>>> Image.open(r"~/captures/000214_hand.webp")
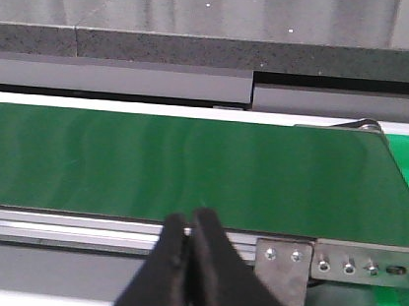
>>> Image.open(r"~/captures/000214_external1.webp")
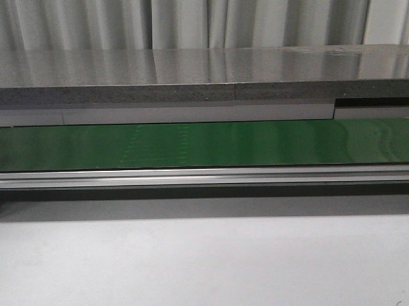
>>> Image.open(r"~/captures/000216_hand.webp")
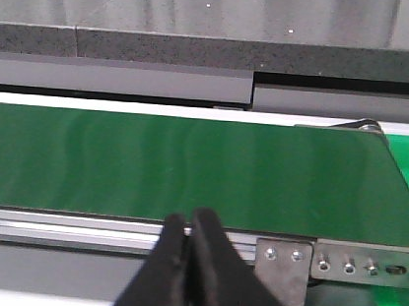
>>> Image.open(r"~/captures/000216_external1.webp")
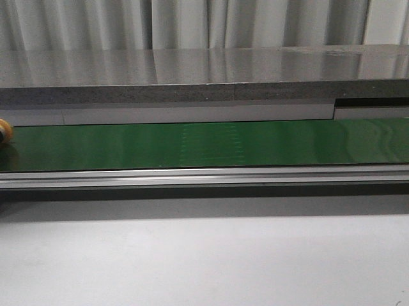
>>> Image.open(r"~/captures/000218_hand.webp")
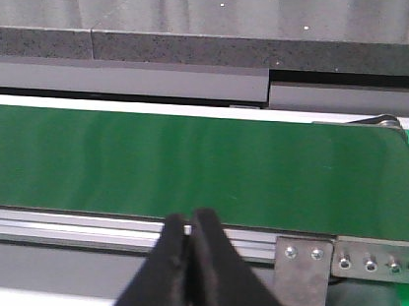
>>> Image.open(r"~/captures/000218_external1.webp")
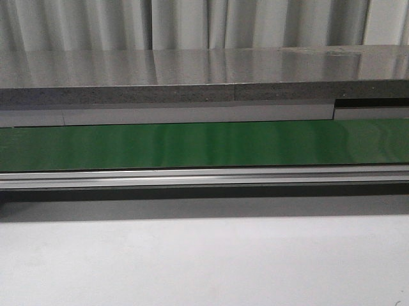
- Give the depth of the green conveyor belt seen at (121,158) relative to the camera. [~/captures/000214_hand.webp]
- 36.9 centimetres.
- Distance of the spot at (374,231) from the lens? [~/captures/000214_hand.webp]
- 31.1 centimetres.
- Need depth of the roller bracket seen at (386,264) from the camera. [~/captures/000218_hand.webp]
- 29.7 centimetres.
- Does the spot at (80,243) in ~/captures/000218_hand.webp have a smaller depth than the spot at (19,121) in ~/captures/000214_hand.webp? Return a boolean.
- True
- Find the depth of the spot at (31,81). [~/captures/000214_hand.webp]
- 62.6 centimetres.
